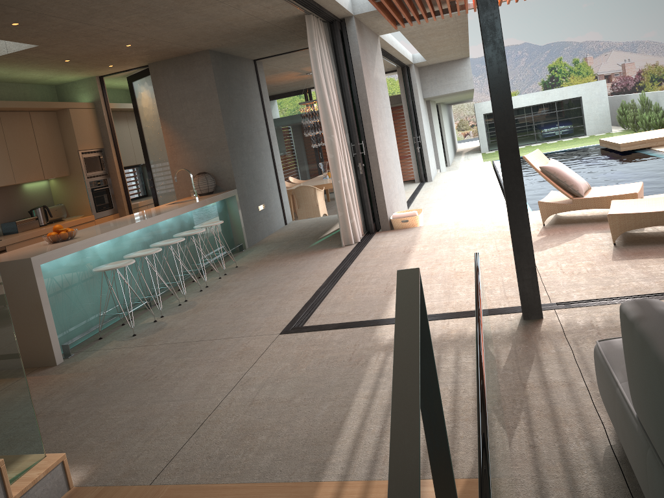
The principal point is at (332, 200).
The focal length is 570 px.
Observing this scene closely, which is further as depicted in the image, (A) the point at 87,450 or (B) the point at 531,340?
(B) the point at 531,340

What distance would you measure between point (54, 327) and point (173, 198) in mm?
4582

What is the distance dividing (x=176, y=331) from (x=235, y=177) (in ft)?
12.6

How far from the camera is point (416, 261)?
597cm

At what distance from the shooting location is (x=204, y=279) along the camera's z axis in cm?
692

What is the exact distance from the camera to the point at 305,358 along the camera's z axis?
12.5ft

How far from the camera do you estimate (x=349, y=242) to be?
290 inches

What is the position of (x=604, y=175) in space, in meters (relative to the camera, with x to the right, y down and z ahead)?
(5.47, -0.51, 11.50)

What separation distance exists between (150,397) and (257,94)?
698 cm

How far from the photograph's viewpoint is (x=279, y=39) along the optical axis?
8.50 metres

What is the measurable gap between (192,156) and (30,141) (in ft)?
7.11

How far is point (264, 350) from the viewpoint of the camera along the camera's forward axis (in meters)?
4.11

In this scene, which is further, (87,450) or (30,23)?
(30,23)

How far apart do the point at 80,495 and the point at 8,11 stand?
4069 millimetres

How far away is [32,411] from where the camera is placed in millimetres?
2679

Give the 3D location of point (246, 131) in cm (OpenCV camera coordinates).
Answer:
(-137, -111, 918)

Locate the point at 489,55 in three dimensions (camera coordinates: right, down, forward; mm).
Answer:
(989, -911, 3590)

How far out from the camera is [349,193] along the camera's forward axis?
24.3ft

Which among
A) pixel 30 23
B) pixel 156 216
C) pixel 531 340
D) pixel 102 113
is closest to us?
pixel 531 340

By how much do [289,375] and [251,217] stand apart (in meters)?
5.44

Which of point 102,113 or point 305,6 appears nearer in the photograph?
point 305,6

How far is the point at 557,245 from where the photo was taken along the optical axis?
18.4 ft

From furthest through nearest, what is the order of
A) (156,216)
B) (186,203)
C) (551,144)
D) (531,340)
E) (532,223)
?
(551,144)
(186,203)
(532,223)
(156,216)
(531,340)
